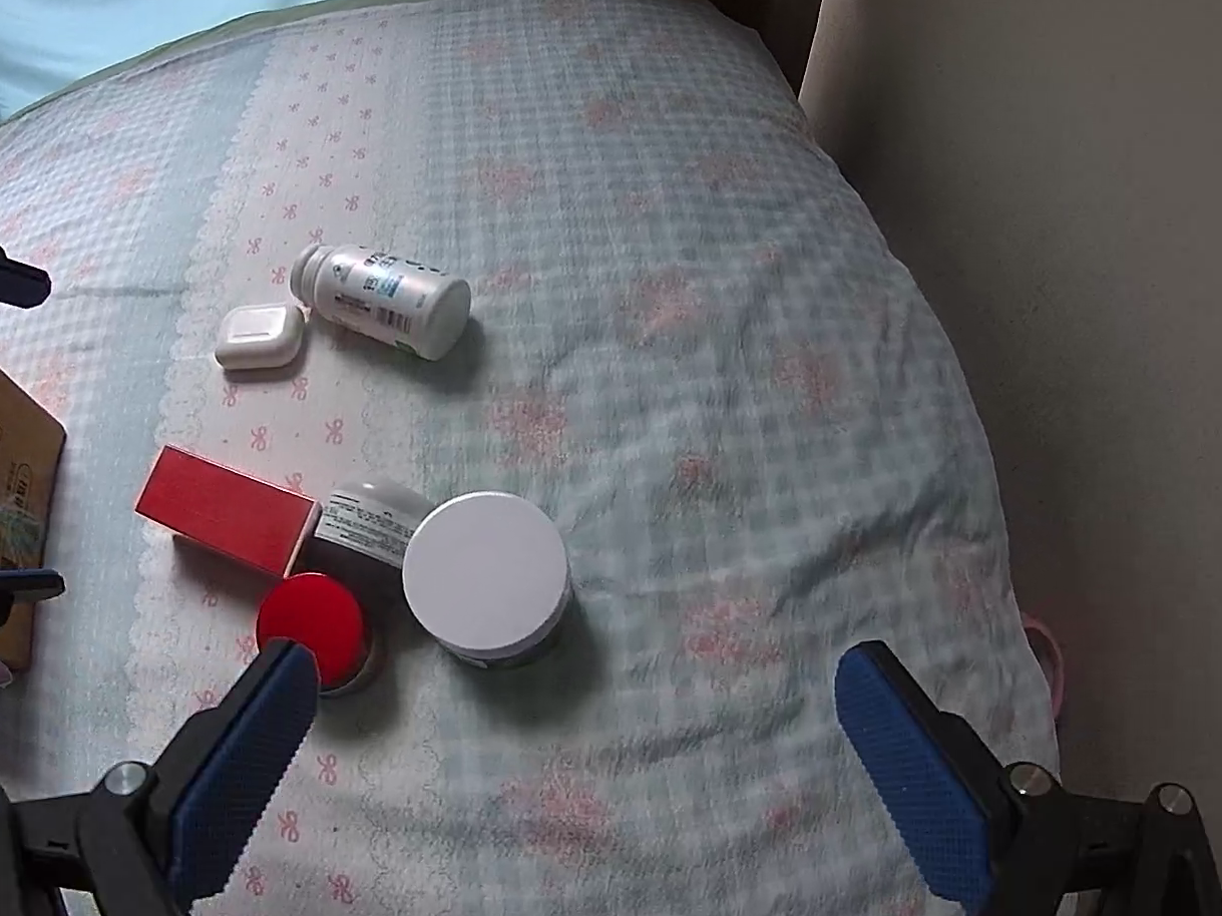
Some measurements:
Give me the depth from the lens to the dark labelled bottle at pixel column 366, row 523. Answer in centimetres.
25.7

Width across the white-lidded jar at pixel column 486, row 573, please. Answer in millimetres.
71

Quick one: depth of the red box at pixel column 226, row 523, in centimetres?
26.3

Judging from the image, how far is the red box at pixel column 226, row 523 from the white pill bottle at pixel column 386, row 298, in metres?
0.144

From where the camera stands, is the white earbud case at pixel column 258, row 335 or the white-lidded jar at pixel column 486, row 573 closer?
white-lidded jar

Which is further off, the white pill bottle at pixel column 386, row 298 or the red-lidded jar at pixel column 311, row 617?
white pill bottle

